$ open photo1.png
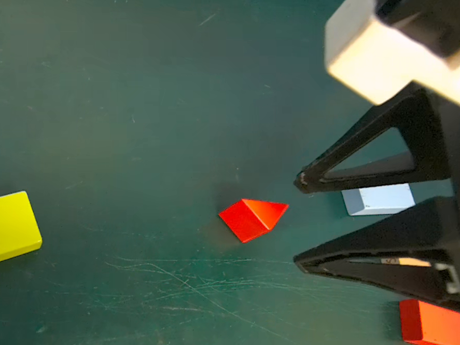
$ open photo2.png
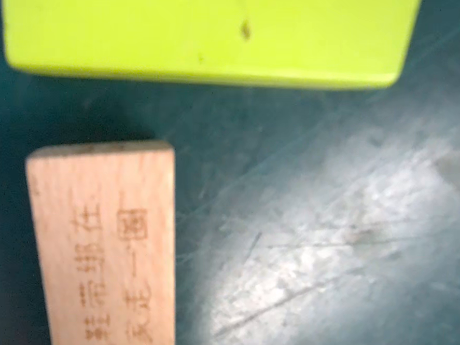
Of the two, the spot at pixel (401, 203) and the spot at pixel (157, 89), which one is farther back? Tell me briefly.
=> Farther: the spot at pixel (401, 203)
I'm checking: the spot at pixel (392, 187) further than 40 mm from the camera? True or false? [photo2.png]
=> True.
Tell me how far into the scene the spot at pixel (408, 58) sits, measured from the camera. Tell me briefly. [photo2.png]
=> Somewhere near 76 mm.
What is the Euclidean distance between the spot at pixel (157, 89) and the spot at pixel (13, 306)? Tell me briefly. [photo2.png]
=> That's roughly 55 mm.
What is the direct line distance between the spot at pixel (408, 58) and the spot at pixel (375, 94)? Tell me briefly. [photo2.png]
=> Just about 7 mm.
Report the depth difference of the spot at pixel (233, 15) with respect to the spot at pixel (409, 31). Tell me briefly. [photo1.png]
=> Depth difference is 209 mm.
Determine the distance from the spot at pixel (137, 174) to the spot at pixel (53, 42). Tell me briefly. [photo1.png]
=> 103 mm
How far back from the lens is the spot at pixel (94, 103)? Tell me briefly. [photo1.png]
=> It's 222 mm away.
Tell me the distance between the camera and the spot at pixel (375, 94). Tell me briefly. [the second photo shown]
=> That's 77 mm.
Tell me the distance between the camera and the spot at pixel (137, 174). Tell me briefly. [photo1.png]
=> 221 mm, roughly.
